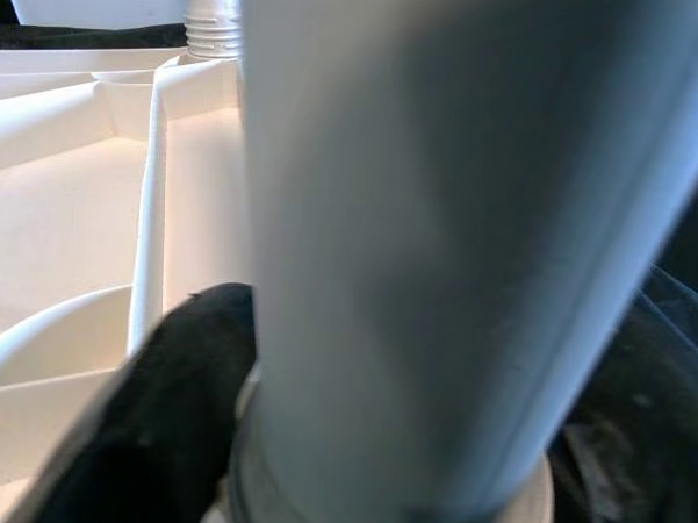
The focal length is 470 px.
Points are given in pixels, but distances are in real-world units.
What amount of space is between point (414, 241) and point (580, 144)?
20 millimetres

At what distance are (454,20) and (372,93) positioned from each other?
0.41 inches

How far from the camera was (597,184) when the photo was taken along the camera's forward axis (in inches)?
2.06

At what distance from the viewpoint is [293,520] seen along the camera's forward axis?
62 mm

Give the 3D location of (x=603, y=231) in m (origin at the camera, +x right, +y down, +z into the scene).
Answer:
(0.030, -0.004, 0.056)

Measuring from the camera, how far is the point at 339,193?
0.178 ft

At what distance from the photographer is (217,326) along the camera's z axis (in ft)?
0.224

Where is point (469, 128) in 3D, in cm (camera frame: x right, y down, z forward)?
(1.2, -1.4, 4.8)

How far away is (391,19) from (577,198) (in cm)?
2.8

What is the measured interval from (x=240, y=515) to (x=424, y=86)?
0.057m

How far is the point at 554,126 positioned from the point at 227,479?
2.32 inches

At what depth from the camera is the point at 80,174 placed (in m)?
0.229

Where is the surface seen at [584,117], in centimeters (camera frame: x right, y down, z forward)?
(2.4, -1.5, 4.8)

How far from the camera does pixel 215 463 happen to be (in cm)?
6.1

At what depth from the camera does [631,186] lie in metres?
0.056

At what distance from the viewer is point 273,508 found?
0.062m

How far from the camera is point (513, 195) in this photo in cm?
5.0
